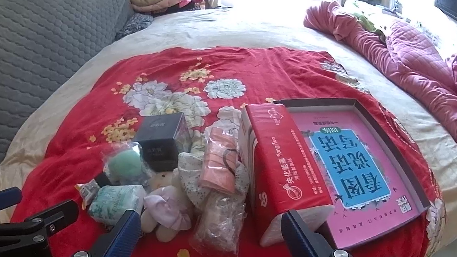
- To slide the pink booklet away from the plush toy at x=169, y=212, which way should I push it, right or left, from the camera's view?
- right
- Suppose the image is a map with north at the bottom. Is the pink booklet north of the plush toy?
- no
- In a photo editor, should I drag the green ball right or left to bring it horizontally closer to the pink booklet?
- right
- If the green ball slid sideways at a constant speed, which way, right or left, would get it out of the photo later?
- right
